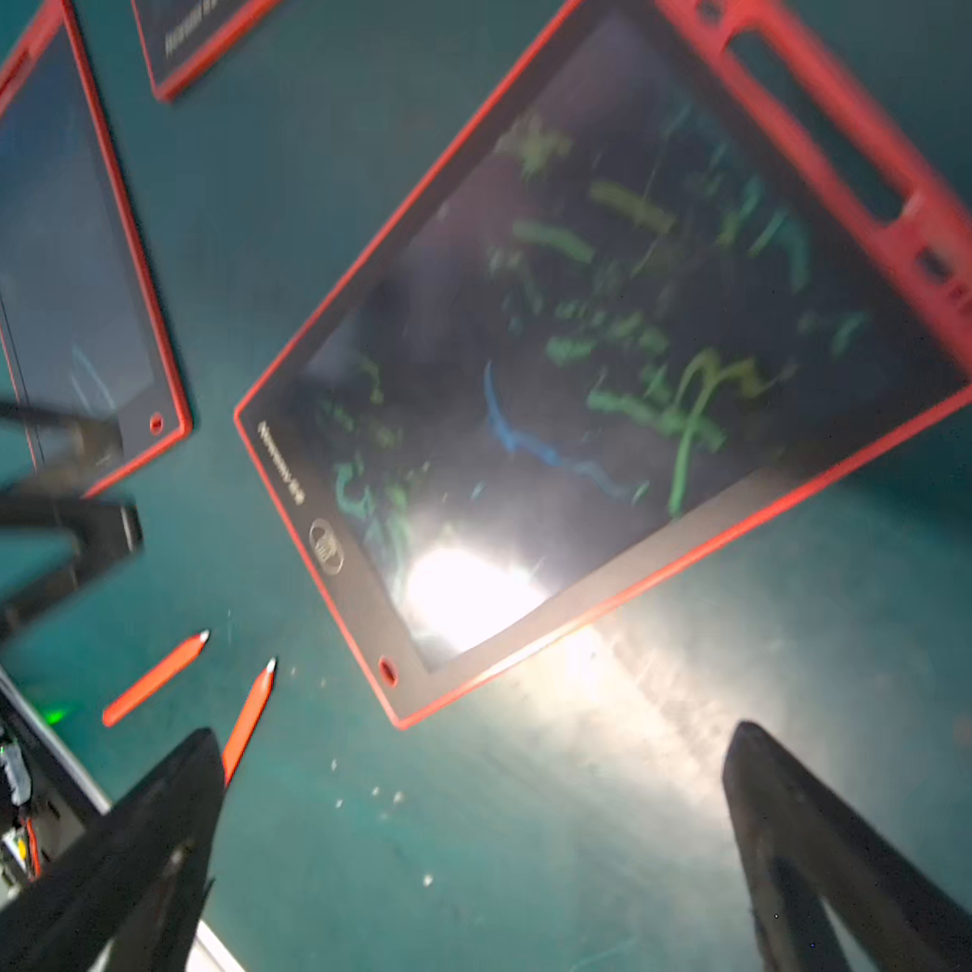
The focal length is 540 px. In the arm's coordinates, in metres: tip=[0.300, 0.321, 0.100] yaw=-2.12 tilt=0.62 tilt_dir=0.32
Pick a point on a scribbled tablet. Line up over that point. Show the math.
Scribbled tablet: at (609, 353)
Where the gripper would land: (610, 614)
Offset right in the image ≈ -0.002 m
Offset up in the image ≈ 0.076 m
Image right, in the arm's axes = (cos(yaw), sin(yaw)) = (cos(-2.12), sin(-2.12)) = (-0.522, -0.853)
Image up, in the arm's axes = (-sin(yaw), cos(yaw)) = (0.853, -0.522)
Move = offset right * image right + offset up * image up = -0.002 * (-0.522, -0.853) + 0.076 * (0.853, -0.522) = (0.066, -0.038) m
Target = tip + move = (0.300, 0.321) + (0.066, -0.038) = (0.366, 0.283) m
Length of the move = sqrt(0.066^2 + (-0.038)^2) = 0.076 m
Lined up before the move (within 0.02 m)? 0.076 >= 0.02, so no
